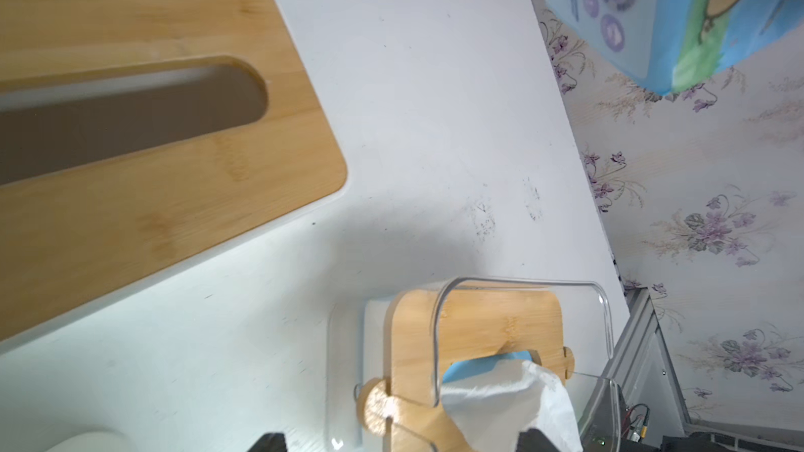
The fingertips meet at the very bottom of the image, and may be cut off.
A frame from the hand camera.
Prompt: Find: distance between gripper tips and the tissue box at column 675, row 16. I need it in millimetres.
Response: 149

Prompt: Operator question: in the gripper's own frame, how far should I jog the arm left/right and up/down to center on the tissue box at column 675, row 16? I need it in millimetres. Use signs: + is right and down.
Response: (86, -102)

